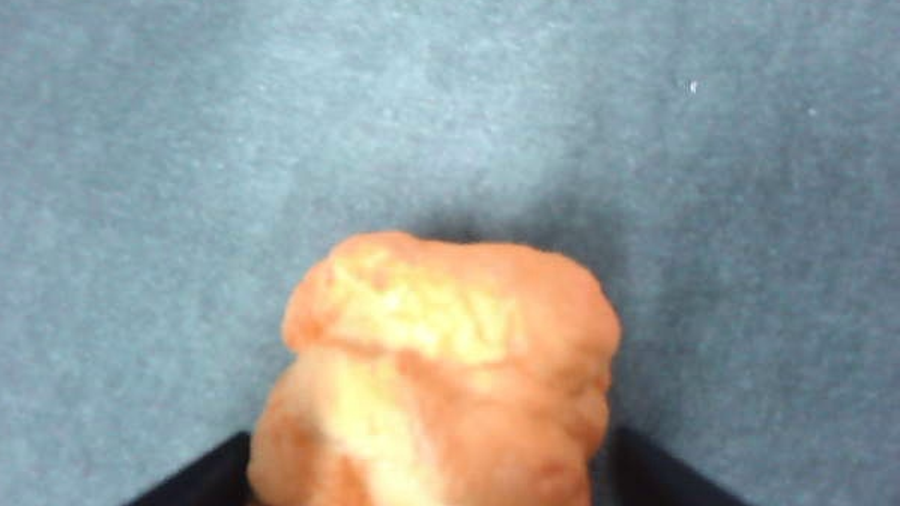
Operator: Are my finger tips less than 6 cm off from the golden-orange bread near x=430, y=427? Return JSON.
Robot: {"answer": true}
